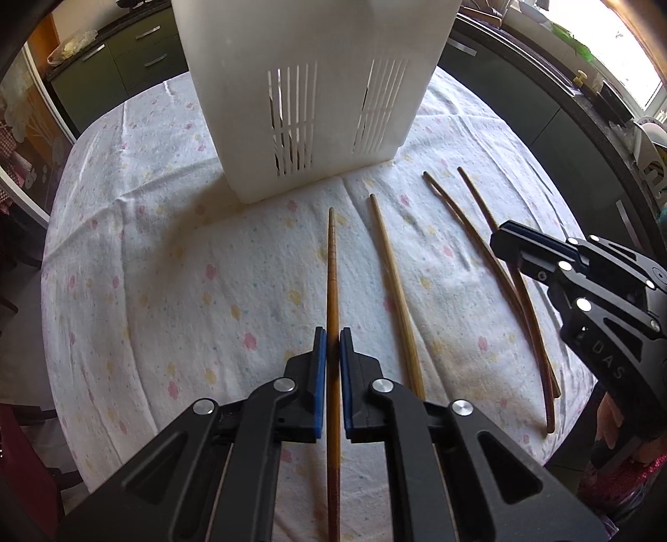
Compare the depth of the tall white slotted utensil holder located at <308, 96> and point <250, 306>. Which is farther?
Point <250, 306>

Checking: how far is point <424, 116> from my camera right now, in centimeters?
Around 22.2 cm

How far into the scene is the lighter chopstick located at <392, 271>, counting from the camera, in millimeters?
Around 158 mm

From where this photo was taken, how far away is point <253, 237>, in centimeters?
Around 15.9 cm

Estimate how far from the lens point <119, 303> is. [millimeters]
Around 135 mm

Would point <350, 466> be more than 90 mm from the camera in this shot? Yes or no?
Yes

